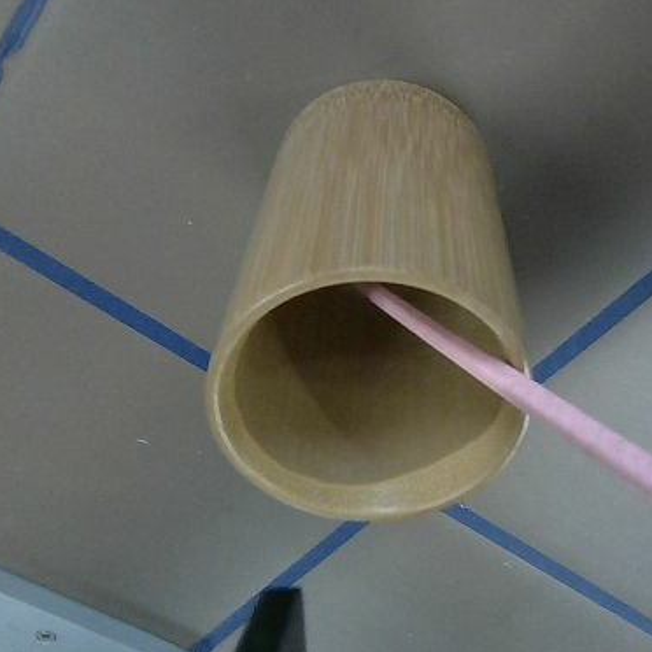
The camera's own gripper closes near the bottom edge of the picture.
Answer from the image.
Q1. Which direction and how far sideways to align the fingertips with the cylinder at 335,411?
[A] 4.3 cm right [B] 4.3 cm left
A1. [B] 4.3 cm left

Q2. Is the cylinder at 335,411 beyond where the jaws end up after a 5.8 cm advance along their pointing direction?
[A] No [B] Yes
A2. [B] Yes

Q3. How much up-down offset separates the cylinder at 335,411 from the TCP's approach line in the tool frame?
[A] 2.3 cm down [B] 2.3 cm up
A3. [B] 2.3 cm up

